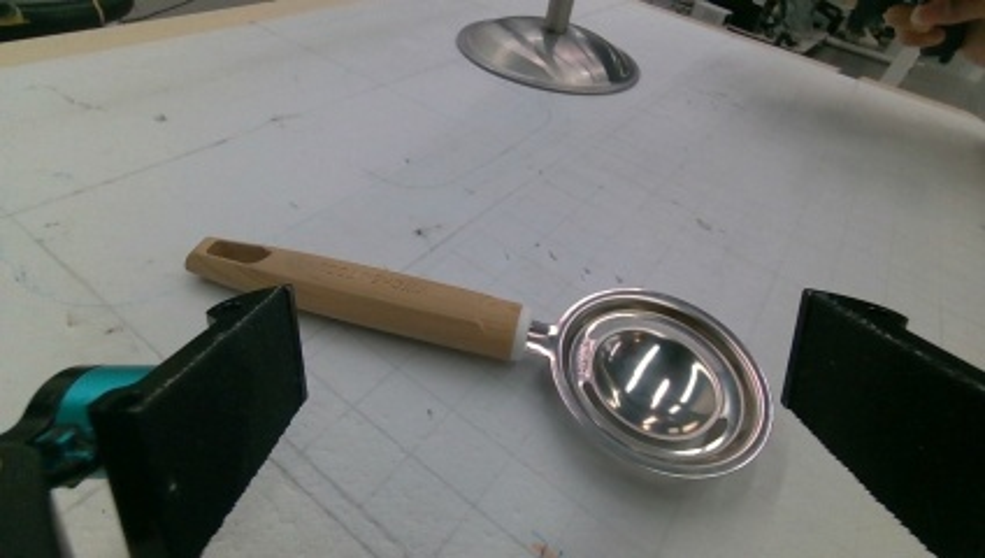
(1) To drag the ladle @ (658, 377) away from the centre of the photo, which way should it be pulled, right or left?
Solution: right
(2) Which horizontal direction in the image must a gripper holding the pale wooden handle @ (419, 308) go to deliver it to the ladle @ (658, 377), right or left?
Solution: right
